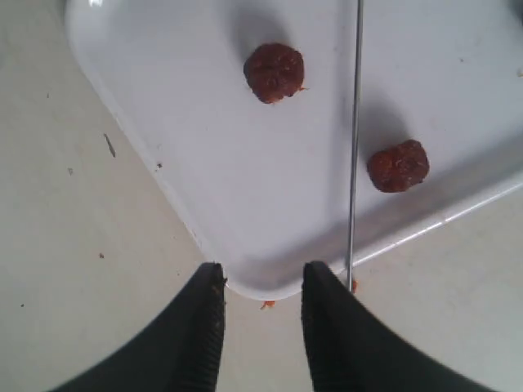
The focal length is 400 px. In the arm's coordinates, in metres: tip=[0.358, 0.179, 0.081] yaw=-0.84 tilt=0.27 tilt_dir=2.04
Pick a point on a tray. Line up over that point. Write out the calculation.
Tray: pixel (253, 175)
Going straight down, the gripper lands at: (307, 196)
Gap right in the image ≈ -0.029 m
Gap up in the image ≈ 0.008 m
Image right, in the arm's axes = (cos(yaw), sin(yaw)) = (cos(-0.84), sin(-0.84)) = (0.667, -0.745)
Image up, in the arm's axes = (-sin(yaw), cos(yaw)) = (0.745, 0.667)
Move = gap right * image right + gap up * image up = -0.029 * (0.667, -0.745) + 0.008 * (0.745, 0.667) = (-0.013, 0.027) m
New position = tip + move = (0.358, 0.179) + (-0.013, 0.027) = (0.345, 0.206) m
Distance to move = sqrt((-0.013)^2 + 0.027^2) = 0.030 m
Already lined up (within 0.02 m)? 0.030 >= 0.02, so no
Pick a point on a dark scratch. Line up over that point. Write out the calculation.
Dark scratch: pixel (111, 149)
Going straight down, the gripper lands at: (307, 196)
Gap right in the image ≈ -0.113 m
Gap up in the image ≈ 0.016 m
Image right, in the arm's axes = (cos(yaw), sin(yaw)) = (cos(-0.84), sin(-0.84)) = (0.667, -0.745)
Image up, in the arm's axes = (-sin(yaw), cos(yaw)) = (0.745, 0.667)
Move = gap right * image right + gap up * image up = -0.113 * (0.667, -0.745) + 0.016 * (0.745, 0.667) = (-0.063, 0.095) m
New position = tip + move = (0.358, 0.179) + (-0.063, 0.095) = (0.295, 0.274) m
Distance to move = sqrt((-0.063)^2 + 0.095^2) = 0.114 m
Already lined up (within 0.02 m)? 0.114 >= 0.02, so no
